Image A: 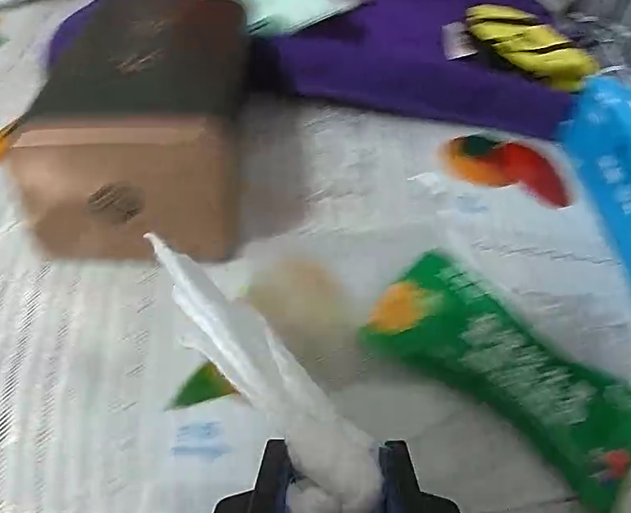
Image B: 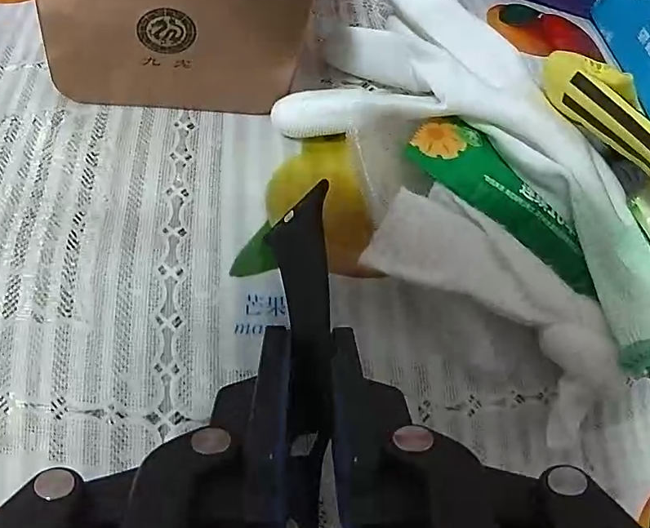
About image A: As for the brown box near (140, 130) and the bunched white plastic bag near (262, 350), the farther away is the brown box.
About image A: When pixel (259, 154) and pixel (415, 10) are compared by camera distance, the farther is pixel (415, 10).
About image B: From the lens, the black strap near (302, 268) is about 12.2 cm away.
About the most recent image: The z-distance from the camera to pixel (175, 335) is 12.4 cm.
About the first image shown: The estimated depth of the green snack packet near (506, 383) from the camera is 17.0 cm.
